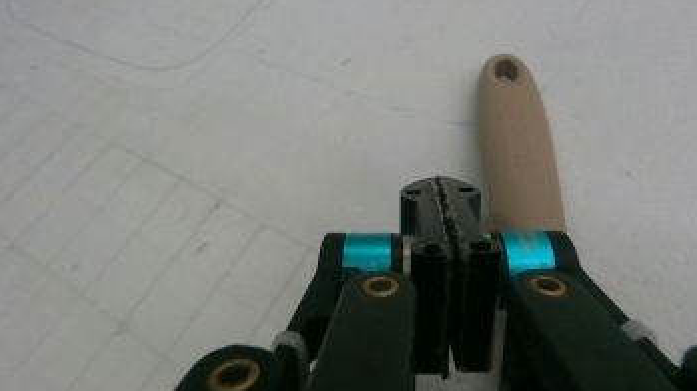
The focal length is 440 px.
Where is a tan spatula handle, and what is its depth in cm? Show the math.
Pixel: (515, 145)
Opposite edges: (480, 150), (549, 139)
Size in pixels = sqrt((549 - 480)**2 + (150 - 139)**2) = 70 px
Actual size ~ 2.2 cm
Depth = focal length * actual size / size in pixels = 440 * 2.2 / 70 = 13.8 cm
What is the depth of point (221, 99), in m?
0.173
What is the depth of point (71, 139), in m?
0.173
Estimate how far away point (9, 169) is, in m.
0.169
